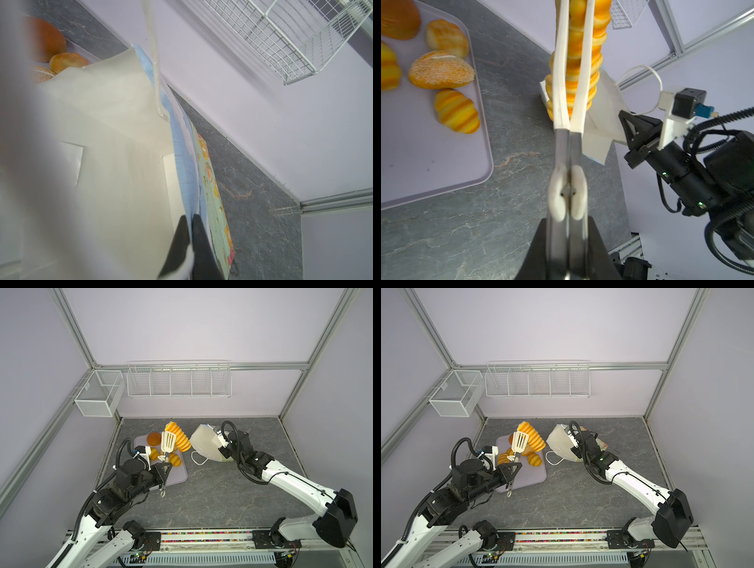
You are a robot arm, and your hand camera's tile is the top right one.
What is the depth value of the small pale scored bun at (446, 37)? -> It's 31.1 centimetres away.
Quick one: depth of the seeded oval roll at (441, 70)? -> Around 28.4 centimetres.
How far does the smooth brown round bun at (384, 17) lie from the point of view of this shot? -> Roughly 25.3 centimetres from the viewpoint.
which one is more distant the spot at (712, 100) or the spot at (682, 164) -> The farther one is the spot at (712, 100).
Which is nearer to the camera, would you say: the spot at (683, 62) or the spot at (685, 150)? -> The spot at (685, 150) is closest.
